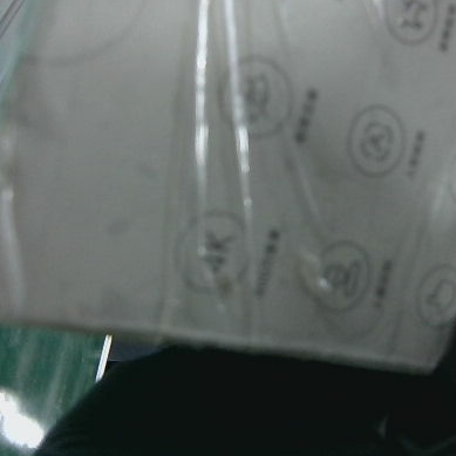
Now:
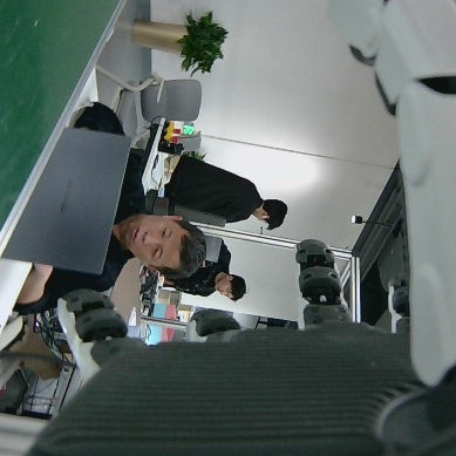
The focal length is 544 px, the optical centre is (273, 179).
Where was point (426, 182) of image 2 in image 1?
moved
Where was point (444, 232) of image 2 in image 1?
moved
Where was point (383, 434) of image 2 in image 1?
on the gripper
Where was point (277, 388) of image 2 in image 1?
on the gripper
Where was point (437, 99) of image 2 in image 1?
moved
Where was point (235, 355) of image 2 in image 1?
on the gripper
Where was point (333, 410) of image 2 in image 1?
on the gripper
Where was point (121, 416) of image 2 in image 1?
on the gripper
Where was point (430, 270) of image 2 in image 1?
on the gripper
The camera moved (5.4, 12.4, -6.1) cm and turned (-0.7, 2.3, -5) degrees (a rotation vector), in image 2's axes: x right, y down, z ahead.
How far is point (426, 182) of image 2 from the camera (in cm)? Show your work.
In image 1: it moved, so can't triangulate
Depth by eye ≈ 11.0 cm
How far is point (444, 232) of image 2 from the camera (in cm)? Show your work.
In image 1: it moved, so can't triangulate
Depth by eye ≈ 10.3 cm
